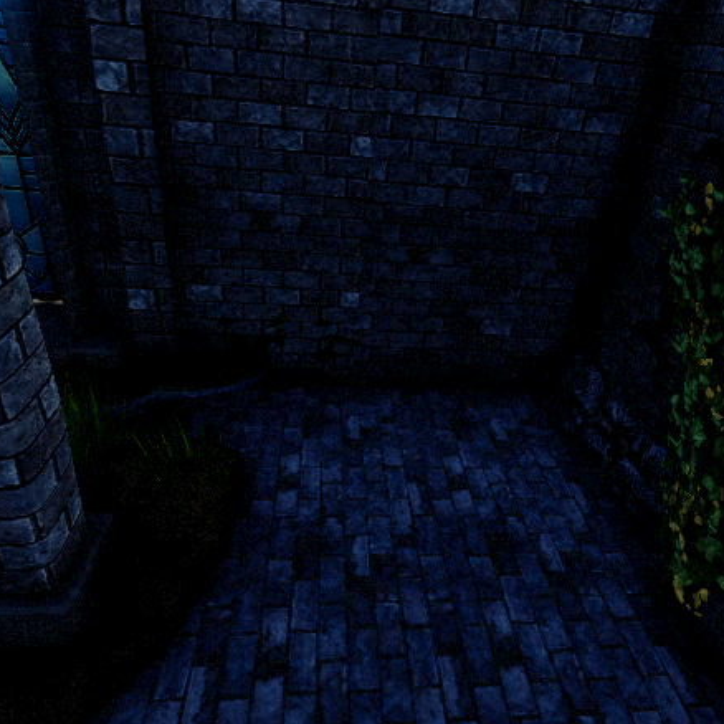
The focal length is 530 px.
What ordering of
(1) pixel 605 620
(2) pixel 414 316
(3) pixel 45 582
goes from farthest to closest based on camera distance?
(2) pixel 414 316 → (1) pixel 605 620 → (3) pixel 45 582

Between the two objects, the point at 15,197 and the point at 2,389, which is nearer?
the point at 2,389

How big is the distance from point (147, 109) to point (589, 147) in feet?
12.6

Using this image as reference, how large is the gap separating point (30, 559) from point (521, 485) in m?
3.69

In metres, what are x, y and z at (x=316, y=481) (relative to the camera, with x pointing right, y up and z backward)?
(-0.37, -1.02, -4.69)

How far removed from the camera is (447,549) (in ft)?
13.7

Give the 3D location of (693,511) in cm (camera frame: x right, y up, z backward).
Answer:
(222, -99, -347)

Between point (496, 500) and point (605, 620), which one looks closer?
point (605, 620)

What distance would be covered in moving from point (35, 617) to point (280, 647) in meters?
1.39

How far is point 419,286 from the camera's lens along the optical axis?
5.31 meters

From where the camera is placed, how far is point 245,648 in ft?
11.4

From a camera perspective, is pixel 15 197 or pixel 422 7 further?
pixel 15 197

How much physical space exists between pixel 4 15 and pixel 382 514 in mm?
4647

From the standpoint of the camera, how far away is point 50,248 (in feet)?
17.5

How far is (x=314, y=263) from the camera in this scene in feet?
16.8

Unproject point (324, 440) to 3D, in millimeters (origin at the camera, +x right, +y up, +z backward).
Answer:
(-334, -734, -5149)

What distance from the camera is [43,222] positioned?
5185mm

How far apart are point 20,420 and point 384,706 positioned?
2.54 m

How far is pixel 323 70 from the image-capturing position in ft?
13.8

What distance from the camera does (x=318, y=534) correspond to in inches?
166

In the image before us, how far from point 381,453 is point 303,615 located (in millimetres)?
1705

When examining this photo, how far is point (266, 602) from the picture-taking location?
373cm

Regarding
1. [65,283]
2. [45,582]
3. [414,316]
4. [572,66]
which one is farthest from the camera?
[414,316]
